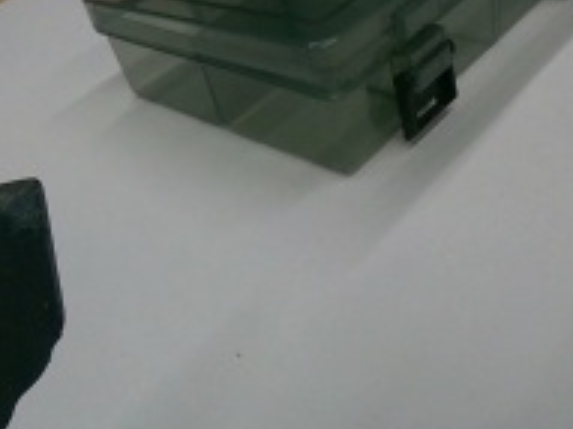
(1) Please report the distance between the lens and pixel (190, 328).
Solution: approx. 0.185m
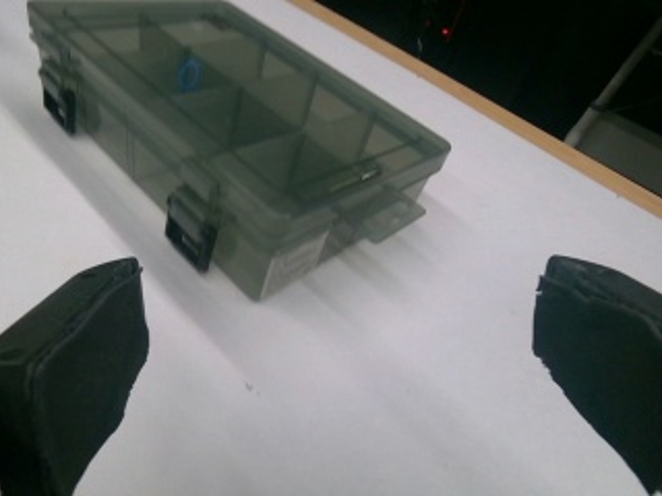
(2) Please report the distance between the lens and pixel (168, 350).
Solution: approx. 0.164m
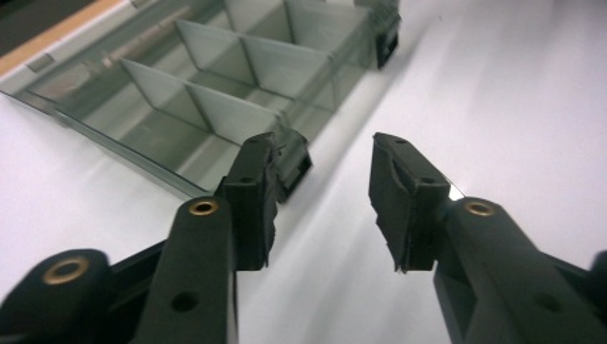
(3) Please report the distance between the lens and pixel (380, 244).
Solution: approx. 0.143m
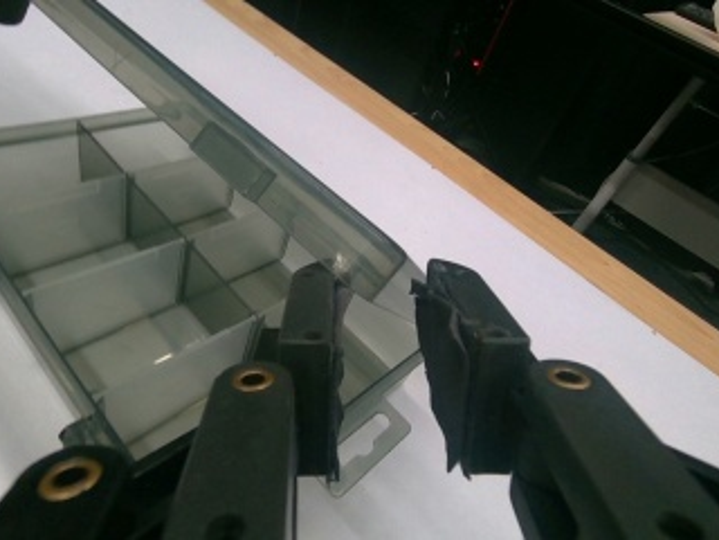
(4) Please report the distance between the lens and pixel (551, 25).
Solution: approx. 1.569m
